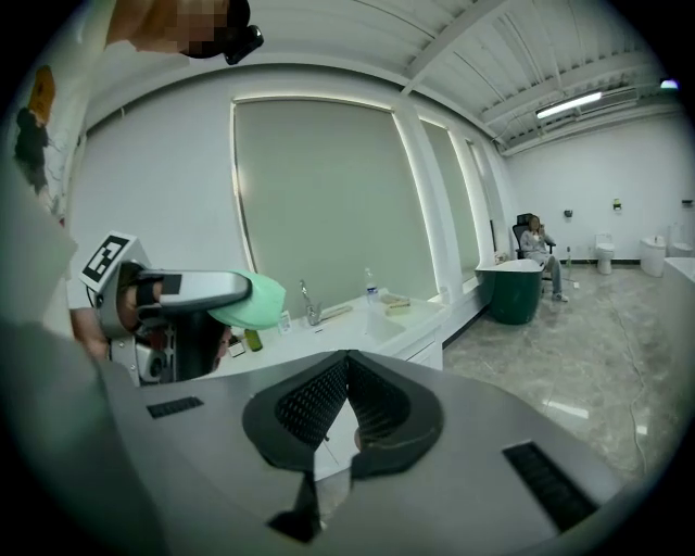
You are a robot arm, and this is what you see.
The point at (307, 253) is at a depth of 108 cm.
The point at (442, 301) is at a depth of 142 cm.
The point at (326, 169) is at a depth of 111 cm.
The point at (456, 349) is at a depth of 131 cm.
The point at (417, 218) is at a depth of 144 cm.
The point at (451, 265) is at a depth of 139 cm.
